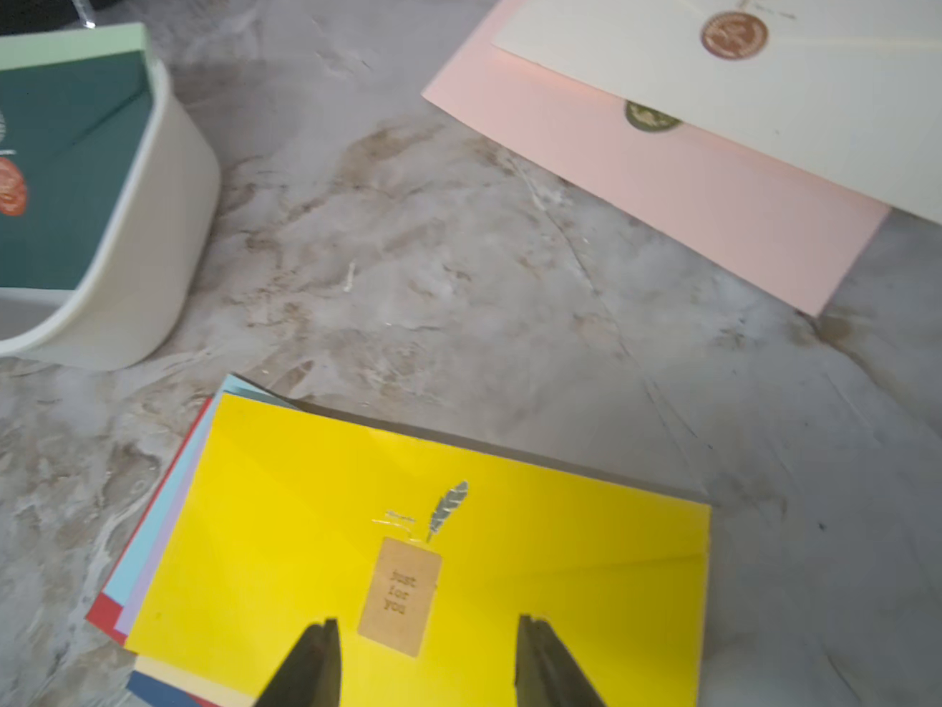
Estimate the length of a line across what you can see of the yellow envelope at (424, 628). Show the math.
Actual size ≈ 24.5 cm
Edge pixels: (127, 548), (695, 702)
Size in pixels = √((695 - 127)² + (702 - 548)²) = 589 px
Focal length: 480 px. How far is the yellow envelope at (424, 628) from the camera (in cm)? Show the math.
Depth = focal length · actual size / size in pixels = 480 · 24.5 / 589 = 20.0 cm
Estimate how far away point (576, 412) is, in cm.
20.9
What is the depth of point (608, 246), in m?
0.226
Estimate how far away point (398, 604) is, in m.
0.195
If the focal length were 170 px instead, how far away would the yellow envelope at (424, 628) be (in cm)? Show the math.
Depth = focal length · actual size / size in pixels = 170 · 24.5 / 589 = 7.1 cm
